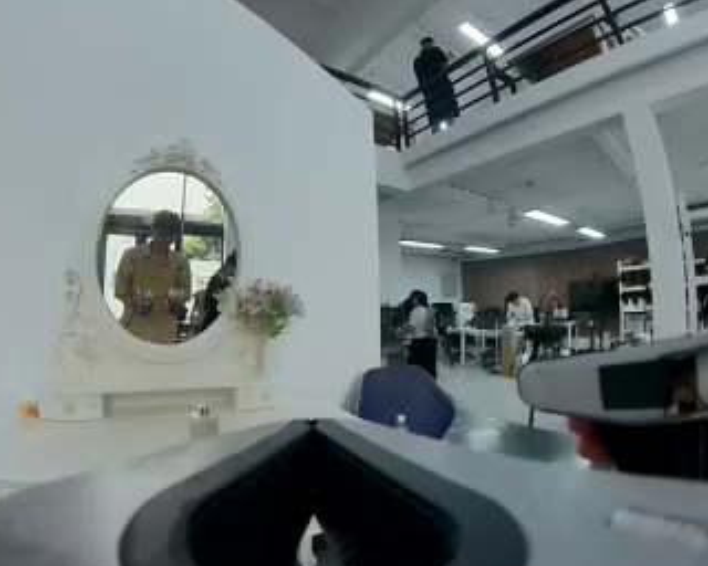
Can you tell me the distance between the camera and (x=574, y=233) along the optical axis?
590.6 centimetres

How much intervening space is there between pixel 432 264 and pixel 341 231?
4.372 meters

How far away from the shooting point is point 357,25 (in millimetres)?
3903

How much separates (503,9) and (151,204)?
18.593 feet

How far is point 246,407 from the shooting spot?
94.7 cm

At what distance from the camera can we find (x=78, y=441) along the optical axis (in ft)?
1.878

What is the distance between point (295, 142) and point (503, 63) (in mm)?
3231

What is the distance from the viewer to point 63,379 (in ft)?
2.382

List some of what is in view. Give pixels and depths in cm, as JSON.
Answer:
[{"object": "table", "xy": [76, 447], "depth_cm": 54.1}]

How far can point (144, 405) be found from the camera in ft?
2.803

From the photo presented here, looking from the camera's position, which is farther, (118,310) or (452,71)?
(452,71)

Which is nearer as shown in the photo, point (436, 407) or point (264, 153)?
point (264, 153)

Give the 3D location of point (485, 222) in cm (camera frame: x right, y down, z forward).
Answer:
(211.7, -93.6, 521.6)

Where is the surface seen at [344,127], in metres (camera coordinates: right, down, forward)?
(-0.031, -0.700, 1.404)

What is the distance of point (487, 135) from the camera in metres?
2.819

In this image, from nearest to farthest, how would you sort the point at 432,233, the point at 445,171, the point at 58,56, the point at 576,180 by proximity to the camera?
1. the point at 58,56
2. the point at 445,171
3. the point at 576,180
4. the point at 432,233

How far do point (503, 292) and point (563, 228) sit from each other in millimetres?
1676

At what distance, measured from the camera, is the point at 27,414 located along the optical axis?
23.77 inches
